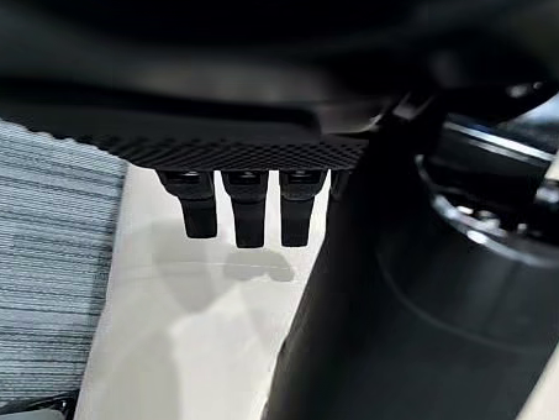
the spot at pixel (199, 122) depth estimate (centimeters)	6.1
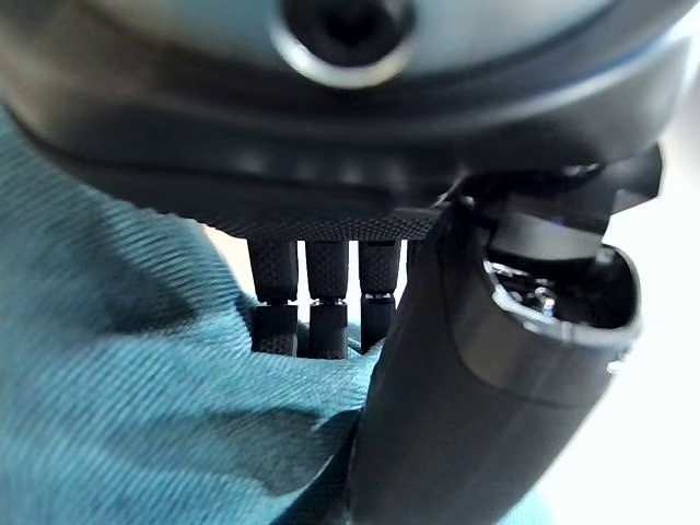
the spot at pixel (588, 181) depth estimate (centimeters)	6.0
